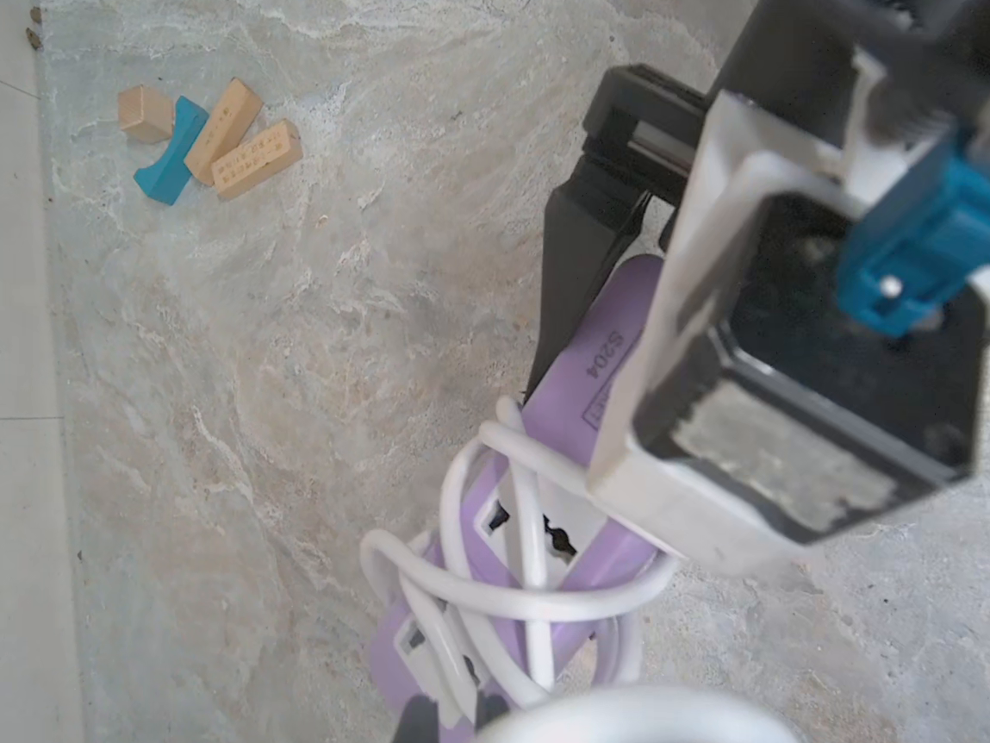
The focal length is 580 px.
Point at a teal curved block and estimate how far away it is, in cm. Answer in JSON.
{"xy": [162, 179], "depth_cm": 46.0}
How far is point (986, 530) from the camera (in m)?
0.27
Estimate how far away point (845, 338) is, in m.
0.07
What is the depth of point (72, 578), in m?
0.52
